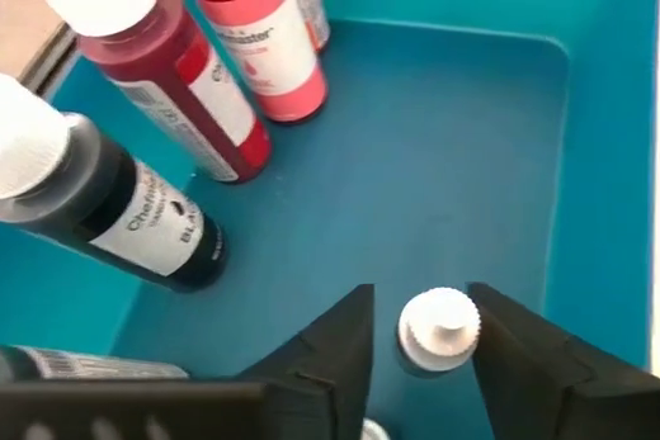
**Lining up with the upright red bottles — what's the left/right and up/down move for the gripper in centimetres? Round it. Say it as you would aloud.**
Seven centimetres left; six centimetres up

**Teleop check — nudging the hand 8 centimetres forward, would it still be short of the upright red bottles? (Y/N)**
N

**Am I, at my fingertips, closer than 6 centimetres to the white-capped bottle? (Y/N)**
Y

